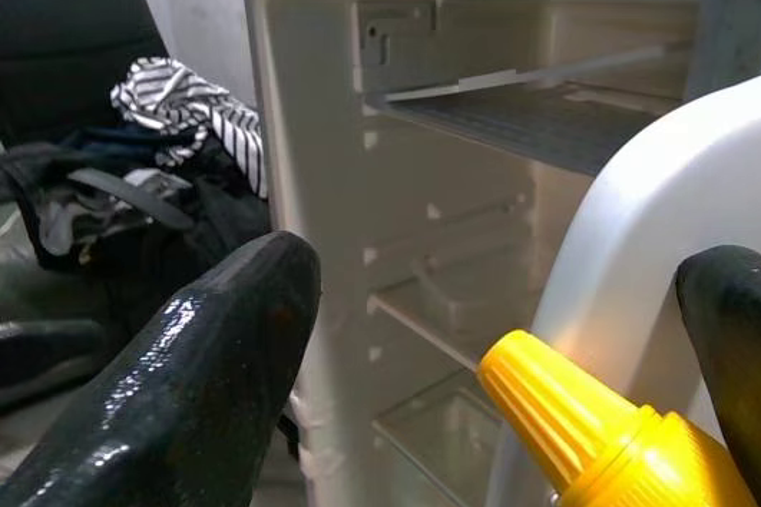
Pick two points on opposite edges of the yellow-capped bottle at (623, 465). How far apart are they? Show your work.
Real size: about 2.3 cm
Endpoints: (554, 502), (696, 427)
Size in pixels = sqrt((696 - 554)^2 + (502 - 427)^2) = 161 px
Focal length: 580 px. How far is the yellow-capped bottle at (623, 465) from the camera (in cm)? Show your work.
Distance = focal length * real size / size in pixels = 580 * 2.3 / 161 = 8.3 cm
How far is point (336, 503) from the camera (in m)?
0.68
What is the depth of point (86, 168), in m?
0.94
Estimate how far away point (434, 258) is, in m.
0.66
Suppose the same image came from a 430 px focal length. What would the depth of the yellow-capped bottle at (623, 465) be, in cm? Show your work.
Distance = focal length * real size / size in pixels = 430 * 2.3 / 161 = 6.1 cm
